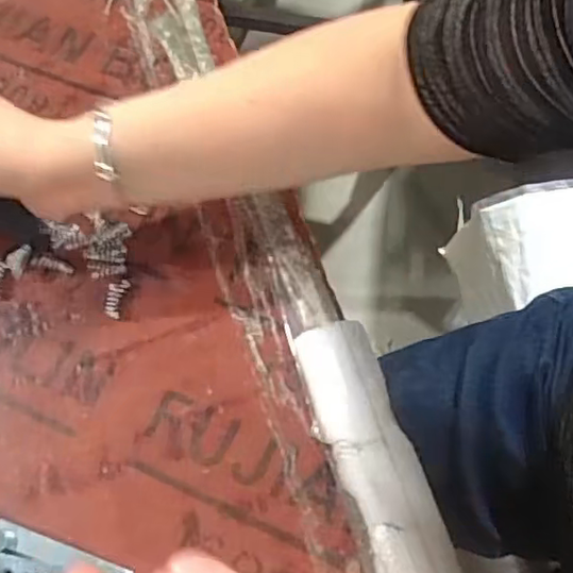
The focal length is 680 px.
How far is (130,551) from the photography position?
1.227 ft

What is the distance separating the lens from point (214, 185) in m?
0.389

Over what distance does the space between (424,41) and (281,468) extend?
0.239 m

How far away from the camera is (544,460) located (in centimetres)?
50.6

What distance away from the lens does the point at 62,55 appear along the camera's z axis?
510 millimetres

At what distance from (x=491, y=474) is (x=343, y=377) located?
8.37 inches

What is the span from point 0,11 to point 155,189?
0.263 m

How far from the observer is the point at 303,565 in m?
0.362

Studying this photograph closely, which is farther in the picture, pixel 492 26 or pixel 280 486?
pixel 280 486

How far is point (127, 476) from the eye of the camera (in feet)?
1.278

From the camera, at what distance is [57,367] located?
1.372ft

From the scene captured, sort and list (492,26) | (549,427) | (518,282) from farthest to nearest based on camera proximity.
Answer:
(518,282)
(549,427)
(492,26)

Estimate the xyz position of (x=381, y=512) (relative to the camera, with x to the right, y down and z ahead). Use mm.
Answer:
(51, 120, 357)

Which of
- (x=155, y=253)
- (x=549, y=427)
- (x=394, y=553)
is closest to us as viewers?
(x=394, y=553)

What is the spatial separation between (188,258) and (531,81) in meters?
0.237

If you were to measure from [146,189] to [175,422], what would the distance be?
136 millimetres

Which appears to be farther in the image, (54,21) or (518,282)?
(518,282)

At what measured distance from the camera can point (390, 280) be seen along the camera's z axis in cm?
114.8

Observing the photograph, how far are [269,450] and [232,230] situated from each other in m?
0.143

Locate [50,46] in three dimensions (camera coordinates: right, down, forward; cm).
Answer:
(-17.6, -18.0, 51.4)

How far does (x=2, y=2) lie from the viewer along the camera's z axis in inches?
21.06

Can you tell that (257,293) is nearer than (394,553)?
No

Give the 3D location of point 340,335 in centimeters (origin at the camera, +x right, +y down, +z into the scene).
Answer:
(3.3, 2.9, 40.0)
